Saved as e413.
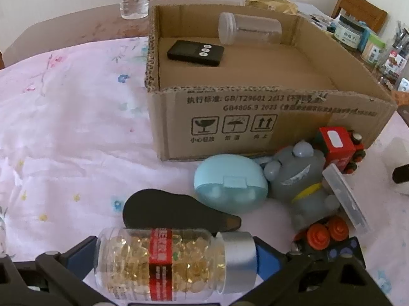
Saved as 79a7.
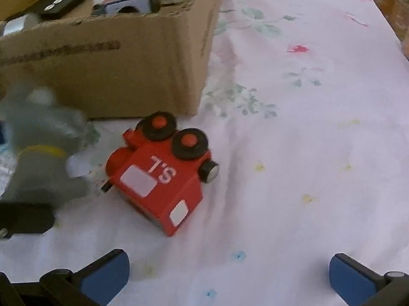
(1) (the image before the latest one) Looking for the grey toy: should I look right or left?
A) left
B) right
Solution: B)
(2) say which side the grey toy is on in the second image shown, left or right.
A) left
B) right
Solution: A)
